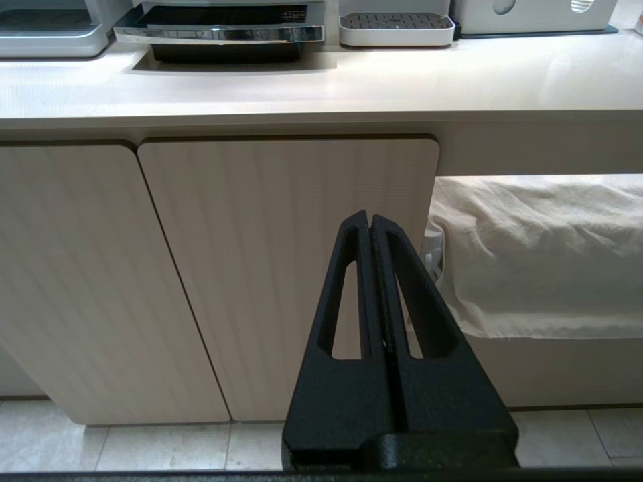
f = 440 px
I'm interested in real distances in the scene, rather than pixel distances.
From the spot at 518,47 to the spot at 547,123 it is twenty-two centimetres.
Of the two, the spot at 584,426 and the spot at 518,47, the farther is the spot at 584,426.
Relative to the camera, the spot at 544,275 sits at a depth of eighty-nine centimetres.
